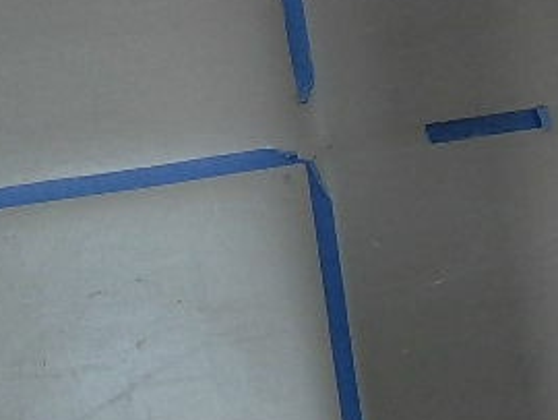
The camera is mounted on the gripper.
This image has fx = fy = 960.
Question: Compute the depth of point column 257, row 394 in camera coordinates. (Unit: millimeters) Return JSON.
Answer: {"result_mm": 490}

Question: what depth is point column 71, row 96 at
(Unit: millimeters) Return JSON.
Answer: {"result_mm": 473}

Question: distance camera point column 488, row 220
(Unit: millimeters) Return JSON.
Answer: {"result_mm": 477}

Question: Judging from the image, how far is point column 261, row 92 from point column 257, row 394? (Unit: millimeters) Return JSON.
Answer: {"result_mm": 153}

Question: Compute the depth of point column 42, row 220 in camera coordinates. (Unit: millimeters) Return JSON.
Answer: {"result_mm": 481}

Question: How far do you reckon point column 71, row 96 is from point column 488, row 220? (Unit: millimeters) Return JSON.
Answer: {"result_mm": 216}

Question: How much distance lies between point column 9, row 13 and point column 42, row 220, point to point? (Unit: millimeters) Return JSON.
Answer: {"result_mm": 103}

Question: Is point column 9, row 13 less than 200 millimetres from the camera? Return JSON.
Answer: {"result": false}

